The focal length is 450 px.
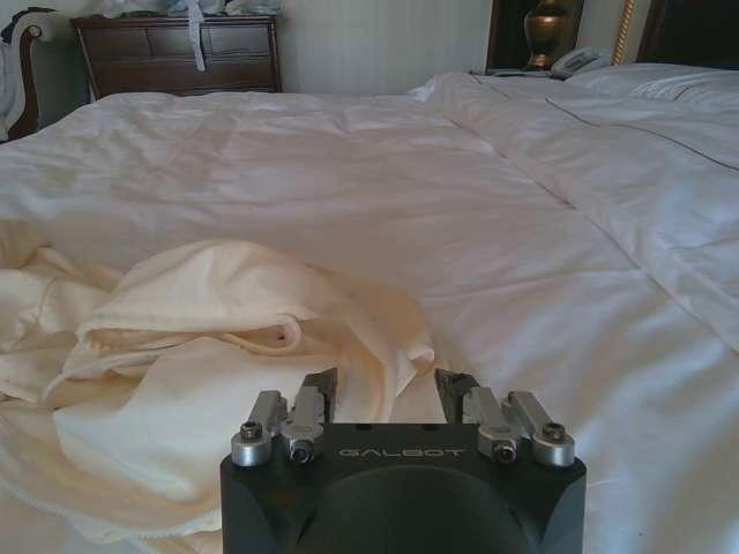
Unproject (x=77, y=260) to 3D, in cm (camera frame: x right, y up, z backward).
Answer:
(-29.8, 2.1, -46.8)

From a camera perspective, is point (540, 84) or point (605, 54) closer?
point (540, 84)

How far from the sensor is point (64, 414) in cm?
25.4

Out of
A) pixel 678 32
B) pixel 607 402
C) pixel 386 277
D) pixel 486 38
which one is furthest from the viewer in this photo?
pixel 486 38

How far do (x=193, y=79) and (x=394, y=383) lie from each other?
3.100 m

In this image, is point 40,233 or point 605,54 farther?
point 605,54

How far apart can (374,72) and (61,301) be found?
3420 millimetres

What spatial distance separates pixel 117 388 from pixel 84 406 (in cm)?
4.8

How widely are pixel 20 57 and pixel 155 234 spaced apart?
2.692 m

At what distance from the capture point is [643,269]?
453 mm

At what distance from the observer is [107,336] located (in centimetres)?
30.1

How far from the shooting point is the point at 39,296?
0.395 meters

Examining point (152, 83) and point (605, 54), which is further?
point (152, 83)

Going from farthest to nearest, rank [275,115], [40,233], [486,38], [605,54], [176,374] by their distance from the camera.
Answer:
[486,38] → [605,54] → [275,115] → [40,233] → [176,374]

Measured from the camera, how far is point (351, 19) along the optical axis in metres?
3.212

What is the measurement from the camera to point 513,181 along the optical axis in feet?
2.288

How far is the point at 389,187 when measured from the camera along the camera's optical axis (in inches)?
27.09

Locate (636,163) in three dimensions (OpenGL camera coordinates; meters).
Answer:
(0.365, 0.156, -0.599)

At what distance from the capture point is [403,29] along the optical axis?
10.786 ft

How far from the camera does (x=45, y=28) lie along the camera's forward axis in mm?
2423

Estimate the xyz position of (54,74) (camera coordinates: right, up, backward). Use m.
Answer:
(-1.836, 1.225, -2.666)

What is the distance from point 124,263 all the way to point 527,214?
0.486 meters

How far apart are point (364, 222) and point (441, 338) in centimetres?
24.7
